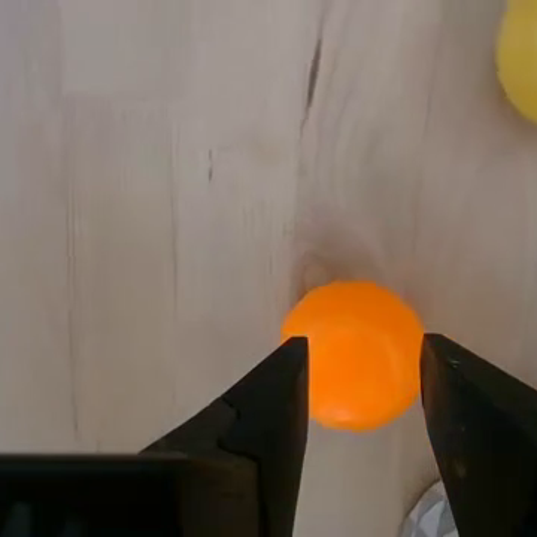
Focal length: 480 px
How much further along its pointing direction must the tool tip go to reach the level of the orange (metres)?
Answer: 0.037 m
